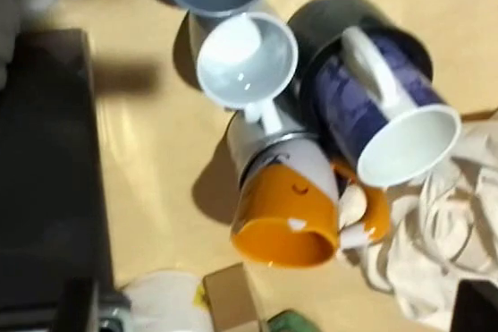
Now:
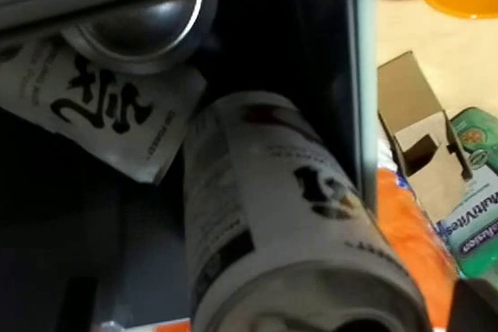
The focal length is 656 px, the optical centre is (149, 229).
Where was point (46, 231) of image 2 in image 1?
out of view
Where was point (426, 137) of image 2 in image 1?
out of view
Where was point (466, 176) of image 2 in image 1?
out of view
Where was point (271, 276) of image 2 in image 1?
out of view
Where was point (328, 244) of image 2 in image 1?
out of view
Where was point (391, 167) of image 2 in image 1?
out of view
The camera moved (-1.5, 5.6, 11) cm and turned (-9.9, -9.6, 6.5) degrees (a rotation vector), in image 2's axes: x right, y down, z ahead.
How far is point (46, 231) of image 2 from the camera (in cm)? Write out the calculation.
Same point in image 1: out of view, so can't triangulate
Estimated depth: about 31.8 cm
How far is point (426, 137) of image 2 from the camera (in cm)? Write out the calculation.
Same point in image 1: out of view, so can't triangulate
Estimated depth: about 54.3 cm
